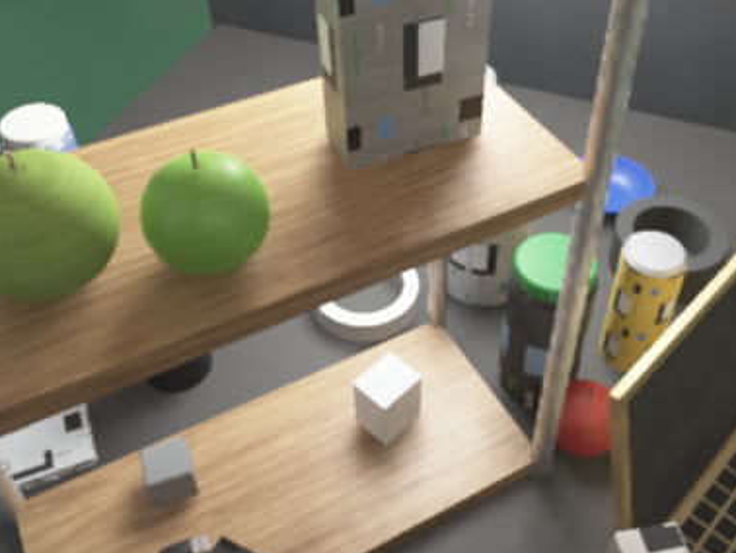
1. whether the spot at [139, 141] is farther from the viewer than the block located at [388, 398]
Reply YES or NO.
NO.
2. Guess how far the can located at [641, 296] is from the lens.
670 millimetres.
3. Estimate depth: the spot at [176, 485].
647 millimetres.
